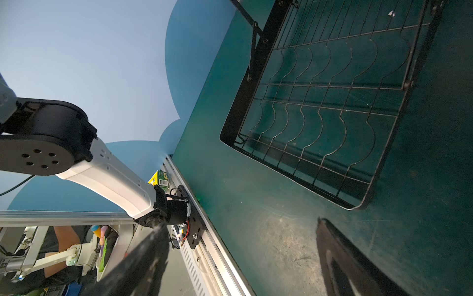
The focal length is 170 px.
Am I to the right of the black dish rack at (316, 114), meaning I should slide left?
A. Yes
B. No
B
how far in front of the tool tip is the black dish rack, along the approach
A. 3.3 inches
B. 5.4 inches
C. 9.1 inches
C
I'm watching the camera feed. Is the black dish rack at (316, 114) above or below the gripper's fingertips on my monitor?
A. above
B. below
A
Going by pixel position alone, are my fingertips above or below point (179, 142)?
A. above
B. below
B
